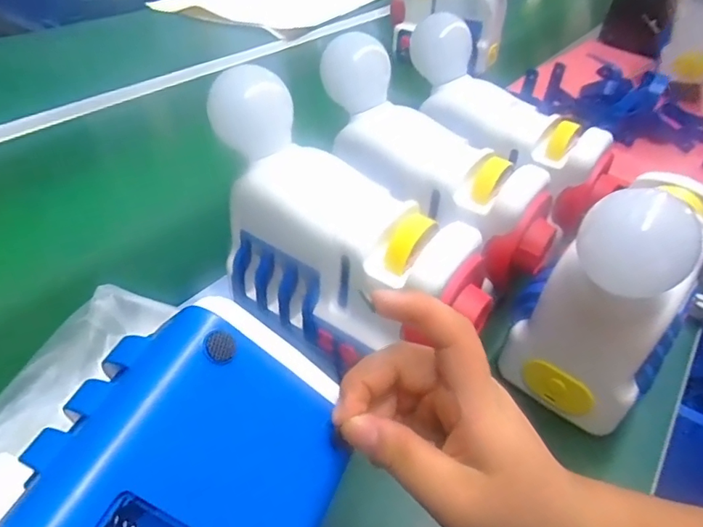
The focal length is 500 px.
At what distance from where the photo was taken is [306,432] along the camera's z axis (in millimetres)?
209

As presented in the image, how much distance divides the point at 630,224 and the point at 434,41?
1.002 feet

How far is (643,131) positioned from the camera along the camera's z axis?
72.8 centimetres

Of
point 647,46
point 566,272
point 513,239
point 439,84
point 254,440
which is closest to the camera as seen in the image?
point 254,440

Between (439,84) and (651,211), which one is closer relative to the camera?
(651,211)

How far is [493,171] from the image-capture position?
0.399m

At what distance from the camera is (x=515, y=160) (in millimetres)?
474

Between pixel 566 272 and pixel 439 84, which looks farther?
pixel 439 84

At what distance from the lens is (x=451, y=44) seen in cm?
49.3

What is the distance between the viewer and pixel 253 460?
19.6cm

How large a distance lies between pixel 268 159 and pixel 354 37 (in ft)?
0.498

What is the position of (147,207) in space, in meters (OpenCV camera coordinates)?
(-0.375, -0.100, 0.943)

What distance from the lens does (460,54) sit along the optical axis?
1.635 feet

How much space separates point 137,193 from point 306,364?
0.811 meters

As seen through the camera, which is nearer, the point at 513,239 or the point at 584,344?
the point at 584,344

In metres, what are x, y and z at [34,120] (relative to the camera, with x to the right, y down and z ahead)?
(-0.396, -0.177, 0.649)

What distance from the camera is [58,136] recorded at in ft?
2.739

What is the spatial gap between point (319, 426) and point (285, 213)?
0.572 ft

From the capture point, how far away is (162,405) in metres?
0.181

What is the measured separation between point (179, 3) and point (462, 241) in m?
1.089

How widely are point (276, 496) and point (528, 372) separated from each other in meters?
0.244

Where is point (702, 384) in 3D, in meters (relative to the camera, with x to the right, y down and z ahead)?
(0.622, 0.215, 0.869)

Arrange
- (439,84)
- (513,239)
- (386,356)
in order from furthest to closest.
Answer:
(439,84) > (513,239) > (386,356)
